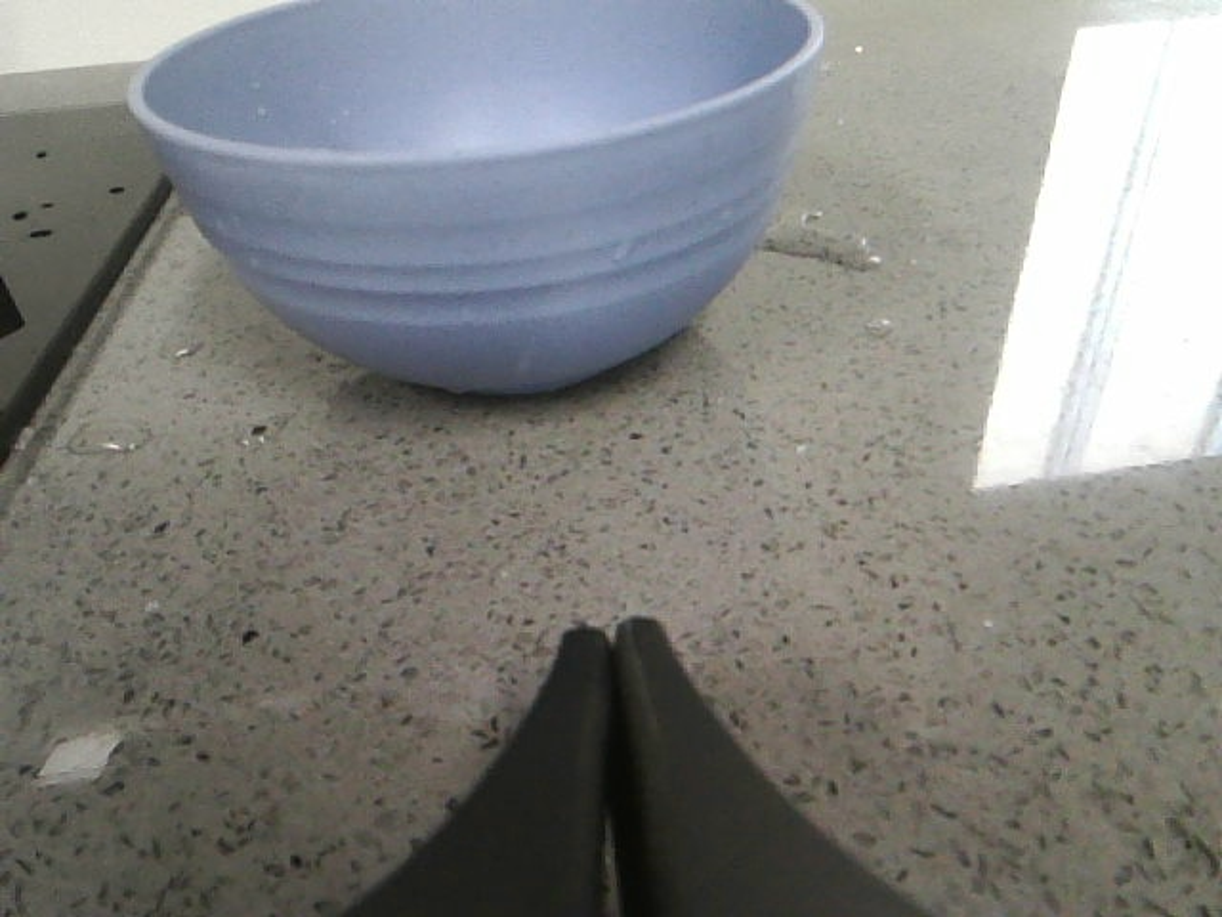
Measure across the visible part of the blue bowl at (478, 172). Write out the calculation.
Physical span ≈ 12.0 cm
Edge pixels: (180, 196), (778, 196)
Span in pixels = 778 - 180 = 598 px
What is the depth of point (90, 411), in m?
0.231
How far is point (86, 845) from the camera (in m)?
0.139
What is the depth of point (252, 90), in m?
0.239
